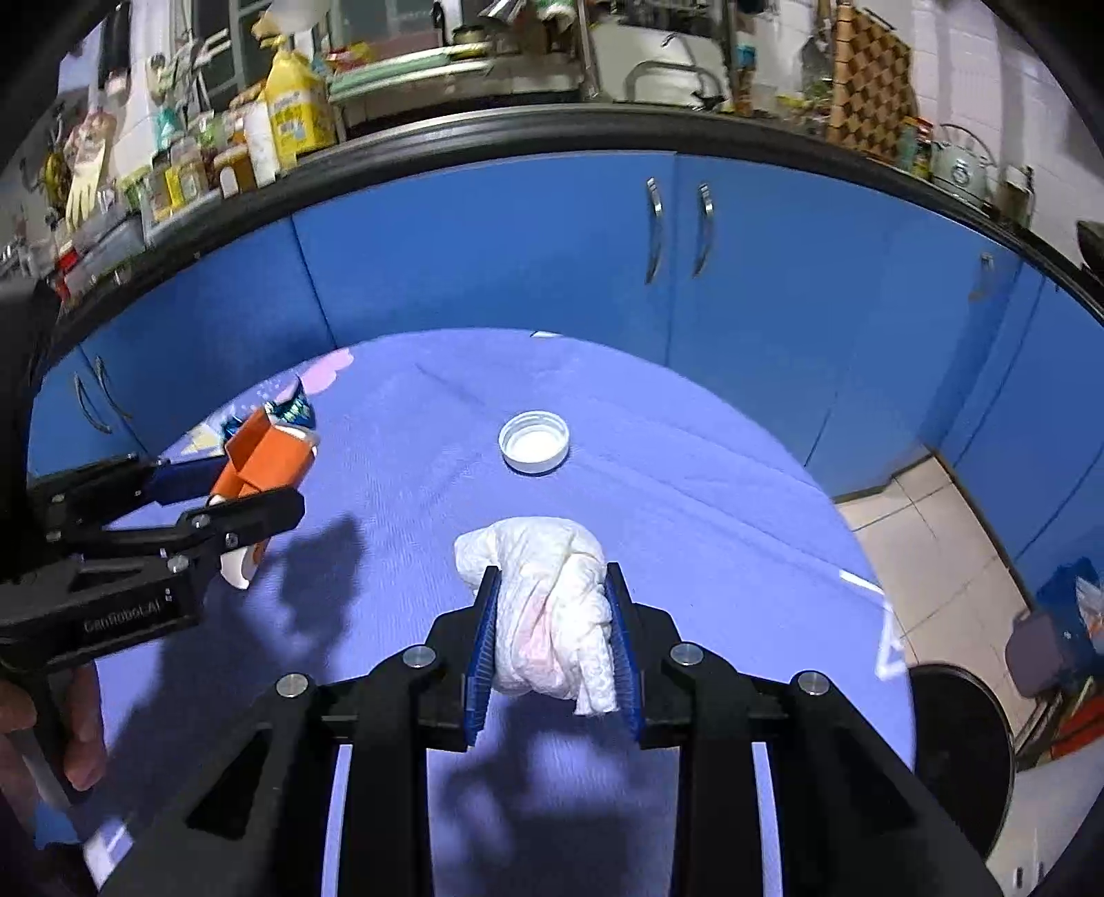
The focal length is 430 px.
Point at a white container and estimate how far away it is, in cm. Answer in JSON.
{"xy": [535, 440], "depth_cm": 24.0}
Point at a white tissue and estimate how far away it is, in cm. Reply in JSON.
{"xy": [553, 608], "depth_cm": 9.9}
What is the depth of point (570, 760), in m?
0.136
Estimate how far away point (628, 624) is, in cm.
8.8
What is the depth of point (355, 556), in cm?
20.5
